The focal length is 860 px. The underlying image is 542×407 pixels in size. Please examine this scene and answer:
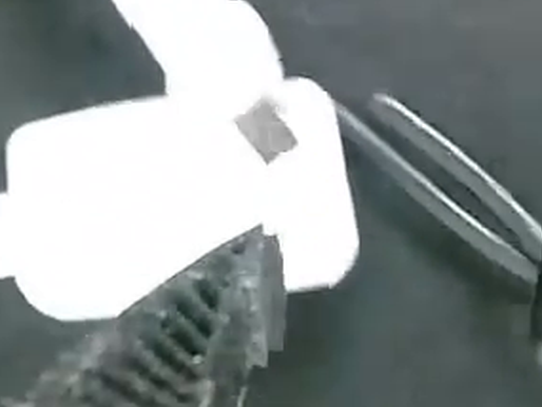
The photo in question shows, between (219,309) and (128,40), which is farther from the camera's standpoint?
(128,40)

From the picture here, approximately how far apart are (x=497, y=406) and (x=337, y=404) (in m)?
0.035

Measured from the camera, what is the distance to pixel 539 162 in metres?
0.162

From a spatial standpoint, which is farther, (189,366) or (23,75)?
(23,75)

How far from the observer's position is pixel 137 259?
0.141 metres

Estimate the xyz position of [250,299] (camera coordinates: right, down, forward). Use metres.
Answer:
(-0.003, 0.013, 0.119)

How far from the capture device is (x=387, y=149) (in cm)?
15.2

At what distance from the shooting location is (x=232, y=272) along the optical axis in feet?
0.397

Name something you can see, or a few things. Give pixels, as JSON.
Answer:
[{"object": "white plug", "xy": [160, 198]}]

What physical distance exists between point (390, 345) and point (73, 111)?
0.077m

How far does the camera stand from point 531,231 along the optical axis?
0.159m

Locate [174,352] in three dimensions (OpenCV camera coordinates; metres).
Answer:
(-0.011, 0.018, 0.107)

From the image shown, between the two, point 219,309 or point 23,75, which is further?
point 23,75

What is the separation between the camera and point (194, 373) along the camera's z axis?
0.343ft

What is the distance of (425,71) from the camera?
15.1 centimetres

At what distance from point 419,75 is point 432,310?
49 mm

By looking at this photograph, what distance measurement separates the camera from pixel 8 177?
147 mm

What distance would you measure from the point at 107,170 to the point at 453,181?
0.204ft
